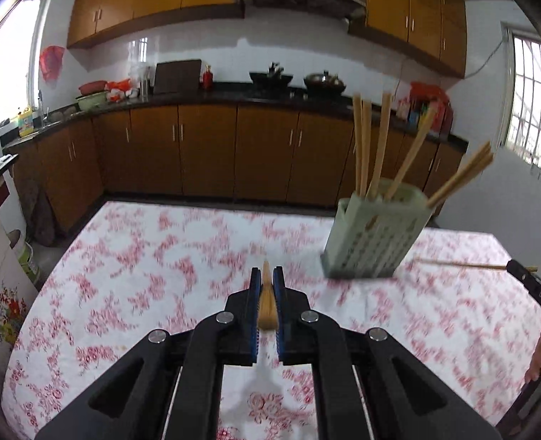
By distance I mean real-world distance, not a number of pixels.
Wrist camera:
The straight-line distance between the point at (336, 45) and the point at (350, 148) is 99 cm.
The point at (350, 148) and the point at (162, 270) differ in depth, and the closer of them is the point at (162, 270).
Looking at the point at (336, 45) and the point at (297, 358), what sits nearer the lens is the point at (297, 358).
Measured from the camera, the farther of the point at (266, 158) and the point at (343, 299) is the point at (266, 158).
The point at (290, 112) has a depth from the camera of 123 cm.
